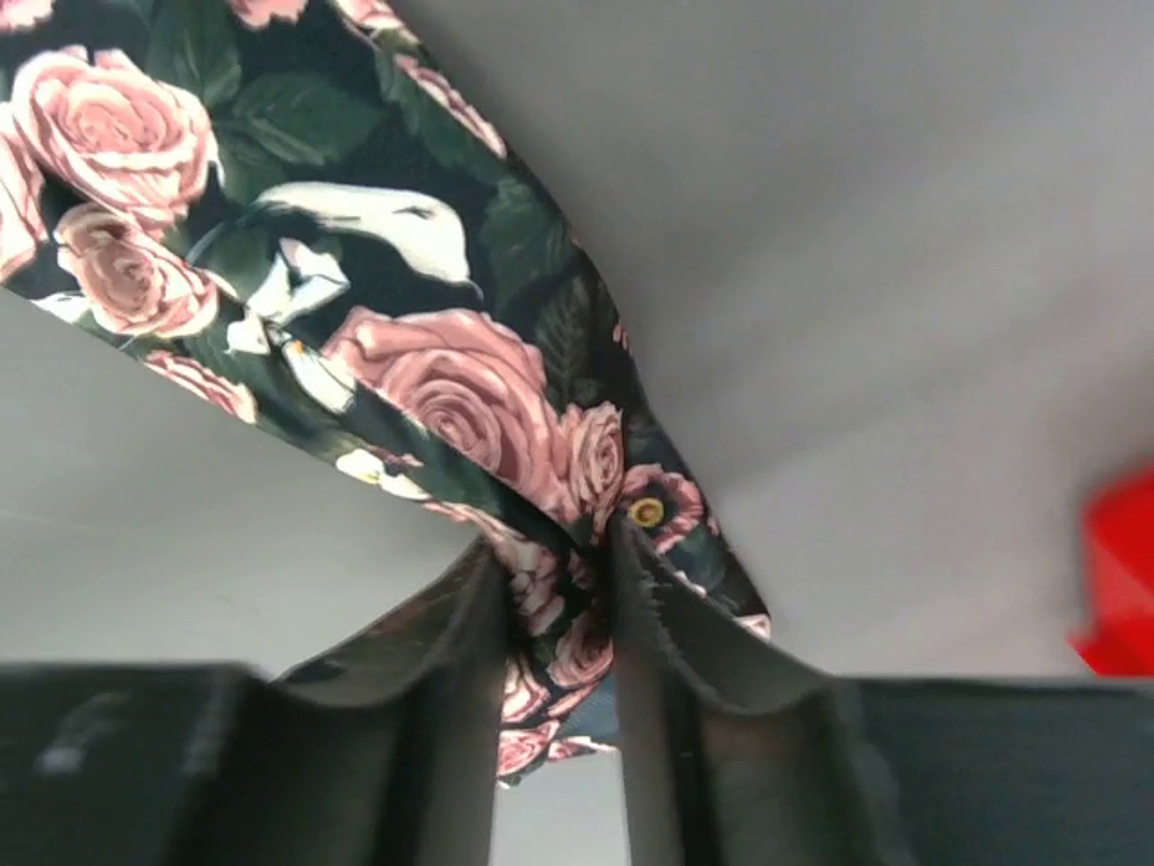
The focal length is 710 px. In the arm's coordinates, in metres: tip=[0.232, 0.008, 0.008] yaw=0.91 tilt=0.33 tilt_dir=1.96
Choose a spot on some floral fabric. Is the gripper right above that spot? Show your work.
Floral fabric: pixel (258, 197)
Where the gripper would land: (559, 534)
Error right in the picture ≈ -0.042 m
Error up in the picture ≈ 0.074 m
Picture right, in the arm's axes = (cos(yaw), sin(yaw)) = (cos(0.91), sin(0.91)) = (0.614, 0.790)
Picture up, in the arm's axes = (-sin(yaw), cos(yaw)) = (-0.790, 0.614)
Move = error right × picture right + error up × picture up = -0.042 × (0.614, 0.790) + 0.074 × (-0.790, 0.614) = (-0.084, 0.012) m
Target = tip + move = (0.232, 0.008) + (-0.084, 0.012) = (0.148, 0.020) m
Length of the move = √((-0.084)² + 0.012²) = 0.085 m
Lined up (within 0.02 m)? 0.085 ≥ 0.02, so no
